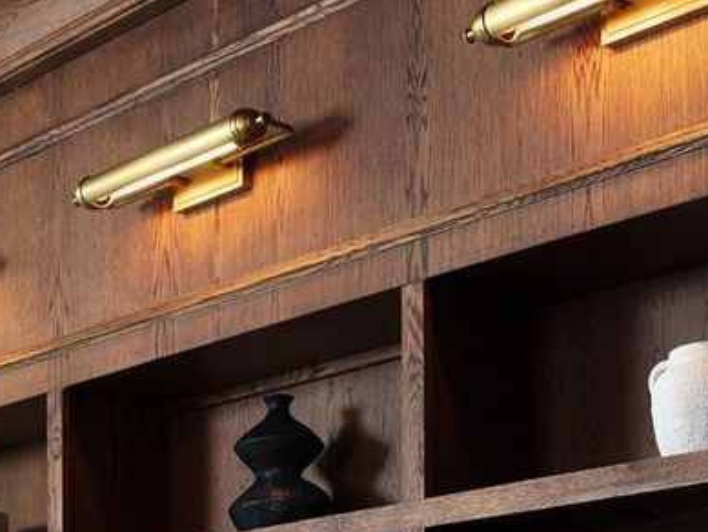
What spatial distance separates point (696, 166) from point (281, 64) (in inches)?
33.6

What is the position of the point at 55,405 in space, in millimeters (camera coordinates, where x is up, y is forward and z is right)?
(-225, 3264, -482)

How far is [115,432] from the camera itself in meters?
3.34

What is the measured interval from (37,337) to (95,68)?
0.46 m

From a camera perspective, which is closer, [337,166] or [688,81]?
[688,81]

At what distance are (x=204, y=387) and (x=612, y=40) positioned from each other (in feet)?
3.78

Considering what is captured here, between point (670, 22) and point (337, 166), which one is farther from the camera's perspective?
point (337, 166)

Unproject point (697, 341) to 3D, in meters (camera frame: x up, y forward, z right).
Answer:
(-0.09, 2.49, 0.43)

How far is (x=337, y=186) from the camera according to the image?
2765mm

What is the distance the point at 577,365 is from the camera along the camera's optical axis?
8.75ft

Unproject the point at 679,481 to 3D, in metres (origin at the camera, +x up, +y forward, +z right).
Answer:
(-0.23, 2.19, 0.35)

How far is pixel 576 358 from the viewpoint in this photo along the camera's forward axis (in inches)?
105

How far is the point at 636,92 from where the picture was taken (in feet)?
7.69

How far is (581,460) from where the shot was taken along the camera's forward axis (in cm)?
263

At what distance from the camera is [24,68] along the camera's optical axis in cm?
342

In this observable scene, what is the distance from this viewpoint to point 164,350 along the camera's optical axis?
3028 mm

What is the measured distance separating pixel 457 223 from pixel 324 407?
2.09 ft

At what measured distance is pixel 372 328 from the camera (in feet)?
9.40

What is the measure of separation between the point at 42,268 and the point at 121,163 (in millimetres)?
298

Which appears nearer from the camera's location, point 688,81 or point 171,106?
point 688,81

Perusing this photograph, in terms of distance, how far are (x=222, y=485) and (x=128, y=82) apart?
2.18 ft
